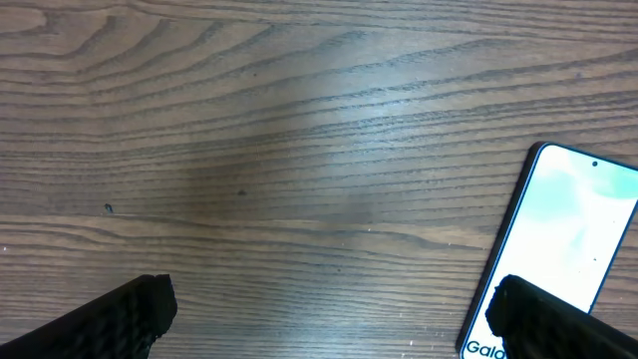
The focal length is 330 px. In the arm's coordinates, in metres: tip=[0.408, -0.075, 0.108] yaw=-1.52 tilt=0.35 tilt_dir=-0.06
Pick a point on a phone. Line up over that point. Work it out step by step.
Phone: at (574, 198)
Going straight down, the gripper lands at: (310, 212)
Offset right in the image ≈ 0.167 m
Offset up in the image ≈ 0.012 m
Image right, in the arm's axes = (cos(yaw), sin(yaw)) = (cos(-1.52), sin(-1.52)) = (0.051, -0.999)
Image up, in the arm's axes = (-sin(yaw), cos(yaw)) = (0.999, 0.051)
Move = offset right * image right + offset up * image up = 0.167 * (0.051, -0.999) + 0.012 * (0.999, 0.051) = (0.021, -0.166) m
Goal = tip + move = (0.408, -0.075) + (0.021, -0.166) = (0.429, -0.241) m
Distance to move = sqrt(0.021^2 + (-0.166)^2) = 0.167 m
Lined up to begin with (within 0.02 m)? 0.167 >= 0.02, so no
